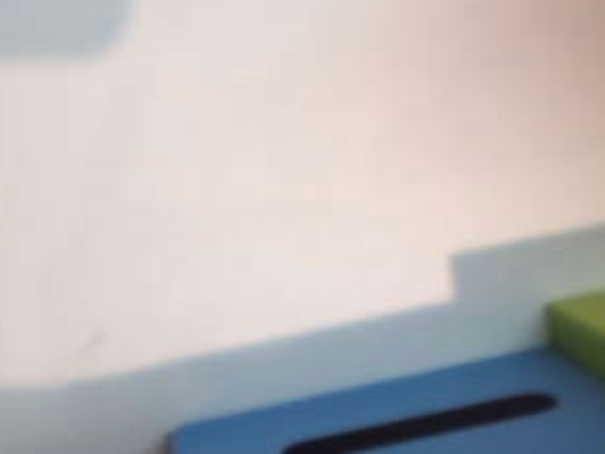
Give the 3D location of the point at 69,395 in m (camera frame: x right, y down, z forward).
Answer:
(-0.031, 0.022, 0.120)

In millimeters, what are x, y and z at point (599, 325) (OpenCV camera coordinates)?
(34, 12, 111)

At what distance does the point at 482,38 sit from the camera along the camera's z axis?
0.120 m

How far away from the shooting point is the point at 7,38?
113 millimetres

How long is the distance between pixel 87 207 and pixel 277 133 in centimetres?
2.6

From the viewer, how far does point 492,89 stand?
0.399 ft

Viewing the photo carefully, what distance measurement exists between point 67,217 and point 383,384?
4.6 cm

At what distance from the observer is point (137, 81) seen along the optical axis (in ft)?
0.381

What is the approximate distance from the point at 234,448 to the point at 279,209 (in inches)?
1.23

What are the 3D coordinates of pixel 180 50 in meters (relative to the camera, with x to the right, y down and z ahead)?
(-0.015, -0.021, 0.116)

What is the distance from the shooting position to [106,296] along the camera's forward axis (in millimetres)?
119

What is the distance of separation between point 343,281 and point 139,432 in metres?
0.034

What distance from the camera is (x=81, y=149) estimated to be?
0.381ft

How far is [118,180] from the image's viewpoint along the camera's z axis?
117mm

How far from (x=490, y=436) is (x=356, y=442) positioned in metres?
0.015

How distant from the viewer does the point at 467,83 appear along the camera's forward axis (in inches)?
4.77

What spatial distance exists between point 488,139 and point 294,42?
0.027 meters

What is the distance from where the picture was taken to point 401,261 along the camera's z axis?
0.123 m
